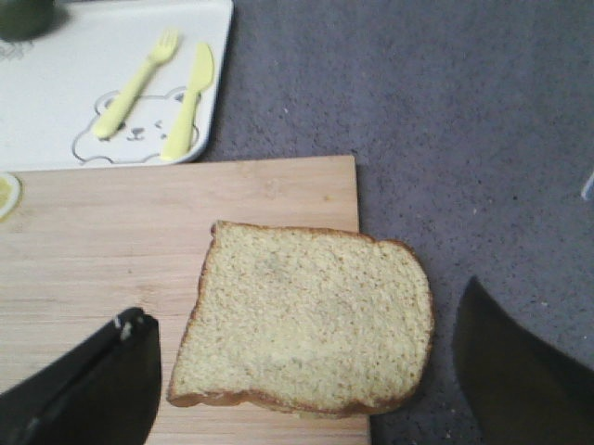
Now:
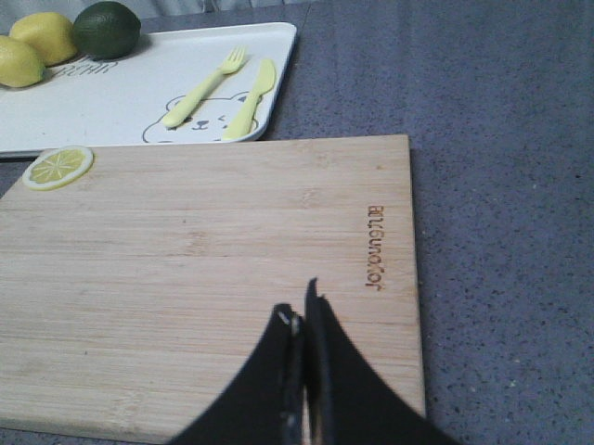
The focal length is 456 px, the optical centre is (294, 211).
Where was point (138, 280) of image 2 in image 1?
hidden
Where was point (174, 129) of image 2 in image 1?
[108, 140]
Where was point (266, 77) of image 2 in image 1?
[204, 68]
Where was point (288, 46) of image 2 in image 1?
[225, 24]
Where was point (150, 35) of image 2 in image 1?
[66, 5]
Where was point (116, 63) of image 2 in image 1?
[31, 45]
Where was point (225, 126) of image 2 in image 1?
[163, 136]
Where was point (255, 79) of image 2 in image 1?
[192, 70]
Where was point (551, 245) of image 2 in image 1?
[489, 280]
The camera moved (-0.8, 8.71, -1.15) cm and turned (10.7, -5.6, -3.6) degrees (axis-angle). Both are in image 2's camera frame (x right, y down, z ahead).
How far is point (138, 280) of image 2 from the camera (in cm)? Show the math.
In image 1: hidden, so can't triangulate
Depth ~ 29.0 cm
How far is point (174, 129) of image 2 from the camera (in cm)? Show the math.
In image 1: (108, 140)
Lens distortion: small
With the camera's turn undone = (108, 140) rotated by (-10.7, 5.6, 3.6) degrees = (162, 217)
Disparity in y = 217 - 129 = 88 px
Pixels from centre = 217 - 211 = 6 px
Depth = (focal length * move down - pixels from centre * move ahead) / disparity = (456 * 8.71 - 6 * (-1.15)) / 88 = (3971.76 - (-6.9)) / 88 = 3978.66 / 88 = 45.2 cm
